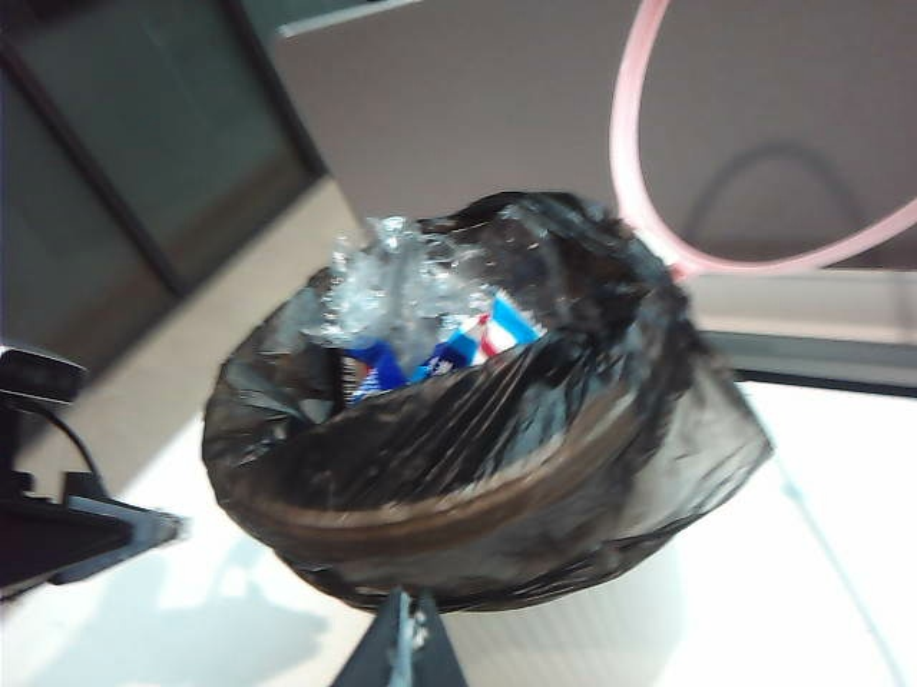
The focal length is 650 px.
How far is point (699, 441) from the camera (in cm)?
28.4
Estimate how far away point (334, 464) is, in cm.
26.4
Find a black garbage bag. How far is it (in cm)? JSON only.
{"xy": [513, 480], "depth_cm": 24.4}
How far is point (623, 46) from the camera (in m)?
0.564
